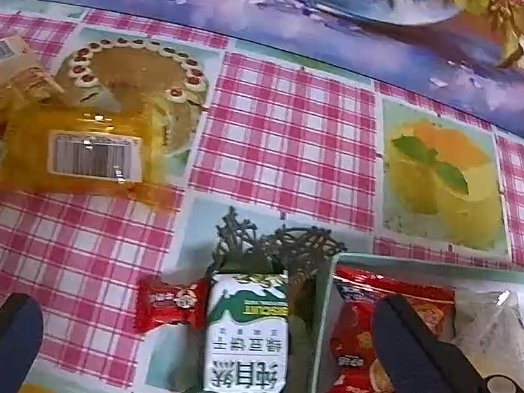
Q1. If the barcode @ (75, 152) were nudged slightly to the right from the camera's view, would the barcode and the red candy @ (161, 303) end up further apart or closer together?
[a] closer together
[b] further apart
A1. a

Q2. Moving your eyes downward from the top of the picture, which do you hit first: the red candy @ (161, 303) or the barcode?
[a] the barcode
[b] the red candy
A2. a

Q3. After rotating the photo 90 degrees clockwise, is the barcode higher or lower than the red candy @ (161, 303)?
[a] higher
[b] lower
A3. a

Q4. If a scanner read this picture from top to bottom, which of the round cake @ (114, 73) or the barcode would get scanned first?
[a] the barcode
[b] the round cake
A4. b

